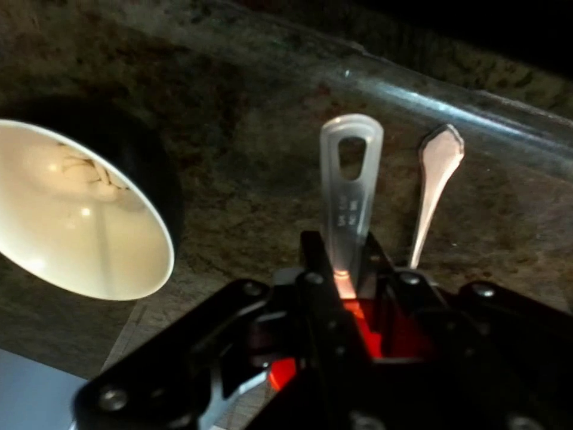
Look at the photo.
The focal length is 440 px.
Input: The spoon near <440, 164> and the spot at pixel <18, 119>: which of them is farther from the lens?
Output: The spoon near <440, 164> is the farther one.
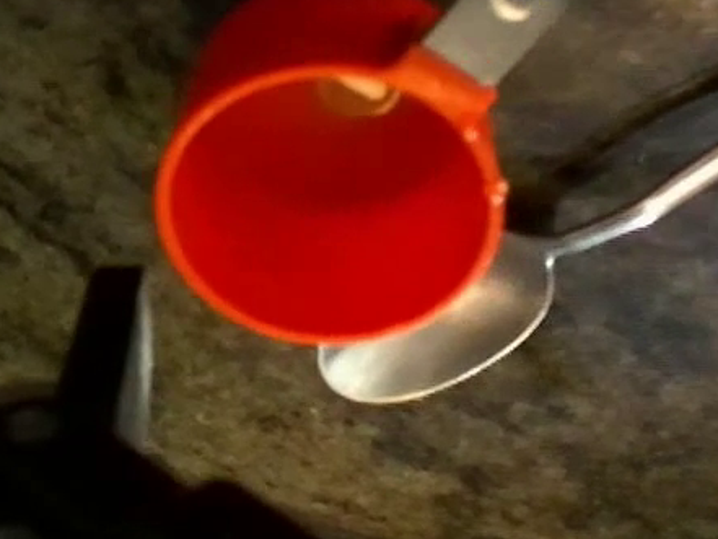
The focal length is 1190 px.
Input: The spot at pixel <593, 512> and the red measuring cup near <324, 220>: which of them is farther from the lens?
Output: The spot at pixel <593, 512> is the farther one.
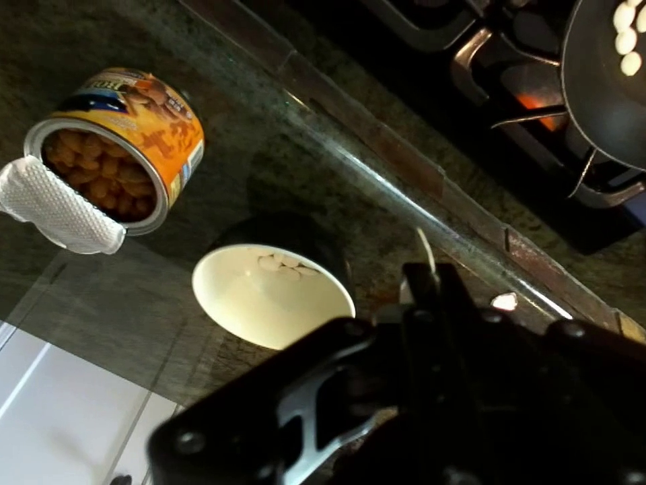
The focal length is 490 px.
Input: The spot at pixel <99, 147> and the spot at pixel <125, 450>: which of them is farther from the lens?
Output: The spot at pixel <125, 450> is the farther one.
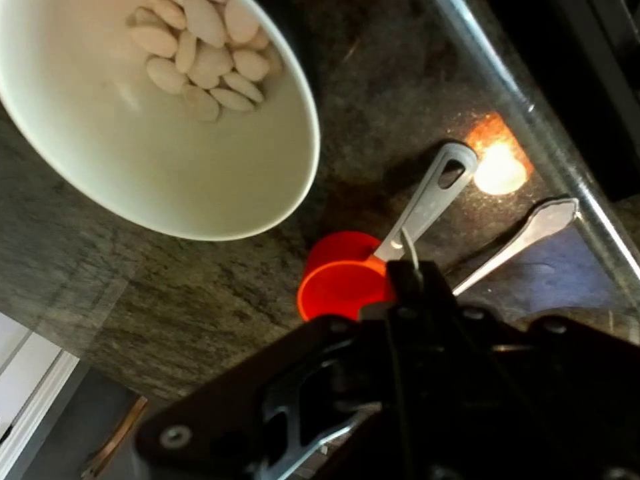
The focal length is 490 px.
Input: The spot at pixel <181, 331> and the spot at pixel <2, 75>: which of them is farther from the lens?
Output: The spot at pixel <181, 331> is the farther one.
